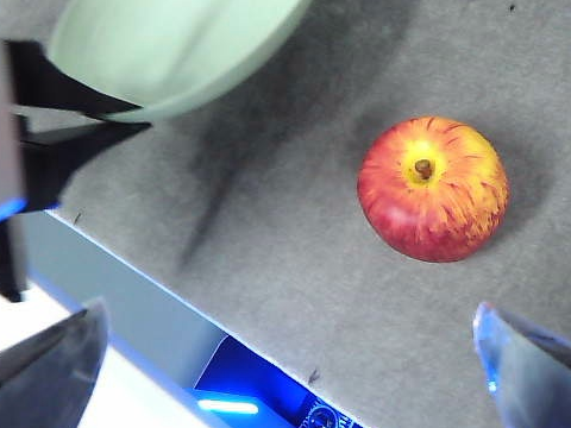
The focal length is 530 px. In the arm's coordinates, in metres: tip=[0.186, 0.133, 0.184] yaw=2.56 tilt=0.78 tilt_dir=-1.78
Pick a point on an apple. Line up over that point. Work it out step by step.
Apple: at (433, 183)
Going straight down, the gripper lands at: (403, 368)
Offset right in the picture ≈ 0.029 m
Offset up in the picture ≈ 0.079 m
Picture right, in the arm's axes = (cos(yaw), sin(yaw)) = (cos(2.56), sin(2.56)) = (-0.836, 0.549)
Picture up, in the arm's axes = (-sin(yaw), cos(yaw)) = (-0.549, -0.836)
Move = offset right × picture right + offset up × picture up = 0.029 × (-0.836, 0.549) + 0.079 × (-0.549, -0.836) = (-0.068, -0.050) m
Target = tip + move = (0.186, 0.133) + (-0.068, -0.050) = (0.118, 0.083) m
Distance to move = √((-0.068)² + (-0.050)²) = 0.084 m
Lined up before the move (within 0.02 m)? 0.084 ≥ 0.02, so no
